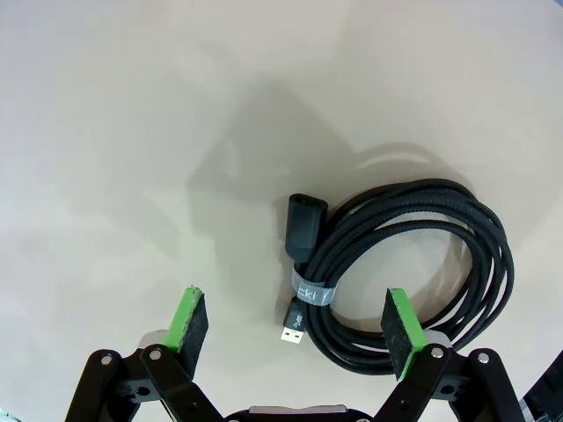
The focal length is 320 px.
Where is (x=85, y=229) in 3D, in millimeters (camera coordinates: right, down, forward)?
(-114, 7, 160)

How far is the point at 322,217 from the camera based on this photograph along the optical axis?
0.480 ft

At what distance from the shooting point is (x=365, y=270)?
6.81 inches

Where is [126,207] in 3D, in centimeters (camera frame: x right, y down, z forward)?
(-8.3, -0.5, 15.5)

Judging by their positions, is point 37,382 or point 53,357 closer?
point 53,357

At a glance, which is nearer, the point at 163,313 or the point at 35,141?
the point at 35,141

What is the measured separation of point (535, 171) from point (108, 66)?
241mm

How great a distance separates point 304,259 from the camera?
0.15m

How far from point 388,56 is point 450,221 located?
0.09 meters

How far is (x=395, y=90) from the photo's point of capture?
133 millimetres

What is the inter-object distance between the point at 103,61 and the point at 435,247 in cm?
20.1

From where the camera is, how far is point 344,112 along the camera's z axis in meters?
0.14

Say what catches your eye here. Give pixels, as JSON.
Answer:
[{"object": "coiled cable", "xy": [405, 265]}]

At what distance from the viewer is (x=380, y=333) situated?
18.9cm

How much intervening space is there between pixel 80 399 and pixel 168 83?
0.13 metres

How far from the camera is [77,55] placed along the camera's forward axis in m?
0.12

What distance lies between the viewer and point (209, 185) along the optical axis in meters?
0.15

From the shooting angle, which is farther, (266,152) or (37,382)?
(37,382)
